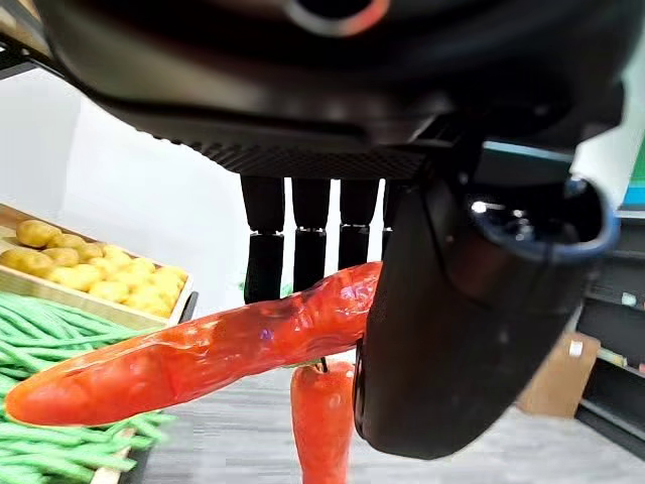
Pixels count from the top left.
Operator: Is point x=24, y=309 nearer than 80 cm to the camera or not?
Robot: yep
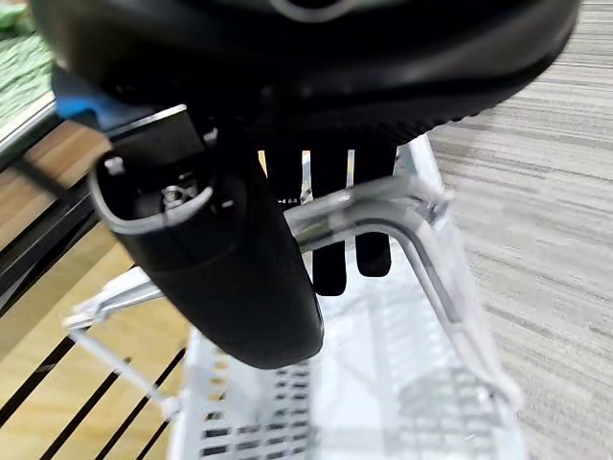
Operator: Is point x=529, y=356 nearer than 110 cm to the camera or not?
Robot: yep
